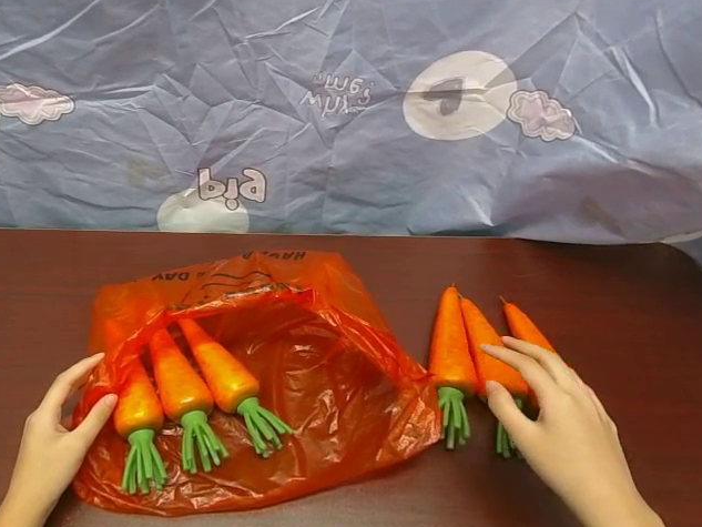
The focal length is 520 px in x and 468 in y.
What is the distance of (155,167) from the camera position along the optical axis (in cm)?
66.7

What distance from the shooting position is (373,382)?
54.5 cm

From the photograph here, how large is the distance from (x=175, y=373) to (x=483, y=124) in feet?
1.64

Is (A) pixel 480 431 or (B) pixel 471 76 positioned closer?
(A) pixel 480 431

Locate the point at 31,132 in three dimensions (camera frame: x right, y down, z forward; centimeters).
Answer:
(-40.2, -18.4, 59.6)

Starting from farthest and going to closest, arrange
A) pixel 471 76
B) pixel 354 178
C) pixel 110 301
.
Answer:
pixel 354 178 → pixel 471 76 → pixel 110 301

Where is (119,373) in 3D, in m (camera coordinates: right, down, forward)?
(-0.204, 0.109, 0.445)

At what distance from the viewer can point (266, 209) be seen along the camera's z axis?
29.55 inches

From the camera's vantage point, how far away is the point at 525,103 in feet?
2.13

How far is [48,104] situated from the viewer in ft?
1.88

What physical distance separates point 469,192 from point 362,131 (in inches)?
7.03

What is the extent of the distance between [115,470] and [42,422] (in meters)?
0.08

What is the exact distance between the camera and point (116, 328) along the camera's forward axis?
1.653ft

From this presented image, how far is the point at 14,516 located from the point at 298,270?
334 mm

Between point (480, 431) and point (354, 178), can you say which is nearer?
point (480, 431)

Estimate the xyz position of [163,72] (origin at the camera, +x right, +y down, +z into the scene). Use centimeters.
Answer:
(-21.3, -24.4, 56.2)

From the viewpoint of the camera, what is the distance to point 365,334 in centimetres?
48.3

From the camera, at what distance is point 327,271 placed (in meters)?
0.56

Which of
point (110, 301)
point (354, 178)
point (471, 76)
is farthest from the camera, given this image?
point (354, 178)

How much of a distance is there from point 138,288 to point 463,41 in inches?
18.53

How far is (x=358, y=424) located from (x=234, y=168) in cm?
39.1

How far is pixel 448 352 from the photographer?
0.54 metres
